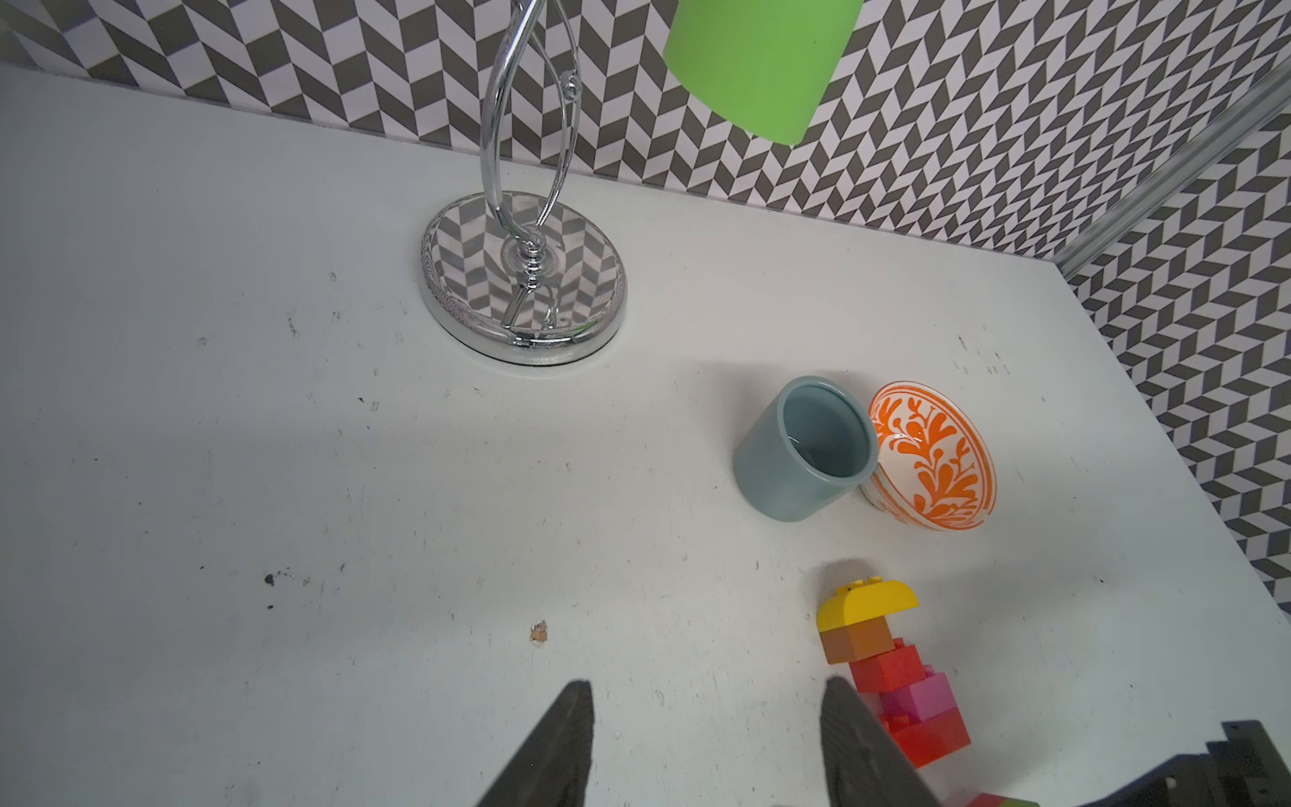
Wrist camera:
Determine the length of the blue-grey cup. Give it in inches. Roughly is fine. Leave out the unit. 4
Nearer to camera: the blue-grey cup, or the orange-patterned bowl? blue-grey cup
